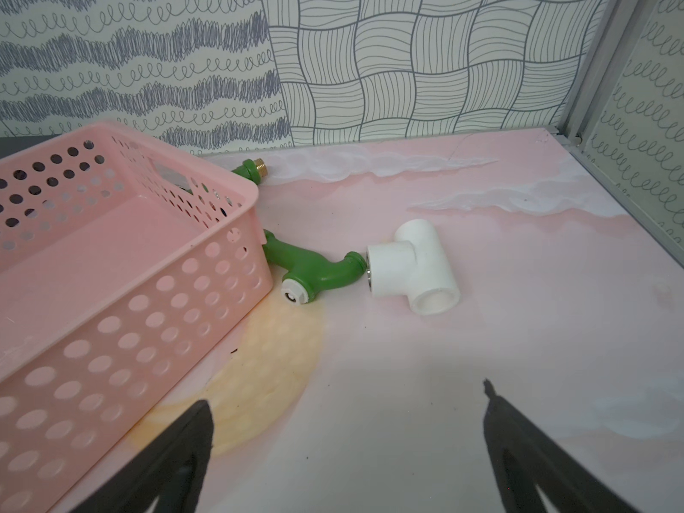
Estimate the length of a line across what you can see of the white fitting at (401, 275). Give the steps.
Physical span ≈ 5.7 cm
Edges: (370, 288), (447, 258)
Apparent span = √((447 - 370)² + (288 - 258)²) = 83 px
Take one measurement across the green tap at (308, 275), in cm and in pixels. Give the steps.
Physical span ≈ 4.1 cm
Edges: (302, 303), (315, 251)
Apparent span = √((315 - 302)² + (303 - 251)²) = 54 px
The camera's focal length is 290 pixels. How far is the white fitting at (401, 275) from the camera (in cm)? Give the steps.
Depth = focal length · physical span / apparent span = 290 · 5.7 / 83 = 19.9 cm
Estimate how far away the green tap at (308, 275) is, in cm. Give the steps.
Depth = focal length · physical span / apparent span = 290 · 4.1 / 54 = 22.0 cm
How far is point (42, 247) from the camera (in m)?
0.301
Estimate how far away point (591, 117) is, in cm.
39.0
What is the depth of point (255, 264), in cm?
21.2
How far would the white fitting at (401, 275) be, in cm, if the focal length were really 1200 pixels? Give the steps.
Depth = focal length · physical span / apparent span = 1200 · 5.7 / 83 = 82.4 cm
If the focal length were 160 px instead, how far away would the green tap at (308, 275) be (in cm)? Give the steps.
Depth = focal length · physical span / apparent span = 160 · 4.1 / 54 = 12.1 cm
